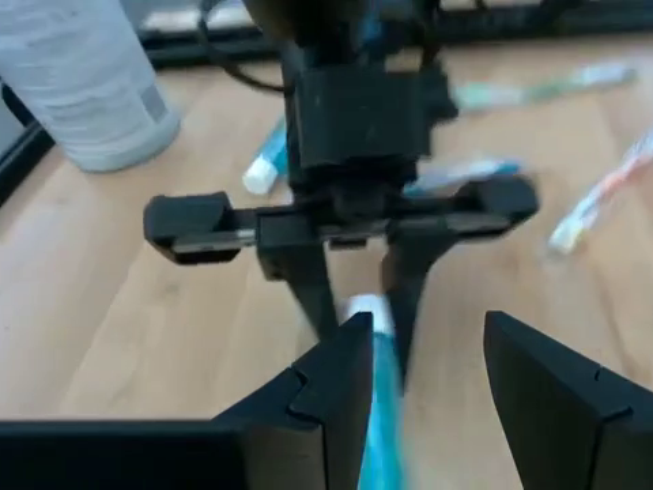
<question>If the box drawn around the white-capped teal tube located at <268, 168> is expanded until it covers the tall whitish canister located at <60, 45> too, which vertical edge of the box stays where it was, the left or right one?
[A] right
[B] left</question>
<answer>[A]</answer>
<question>Sweeping upward from the bottom border of the picture, would the tall whitish canister located at <60, 45> be reached after the white-capped teal tube located at <268, 168>?
[A] no
[B] yes</question>
<answer>[B]</answer>
<question>If a push sent the tall whitish canister located at <60, 45> sliding toward the white-capped teal tube located at <268, 168>, which direction would it head from the camera's viewpoint, right or left?
[A] right
[B] left</question>
<answer>[A]</answer>
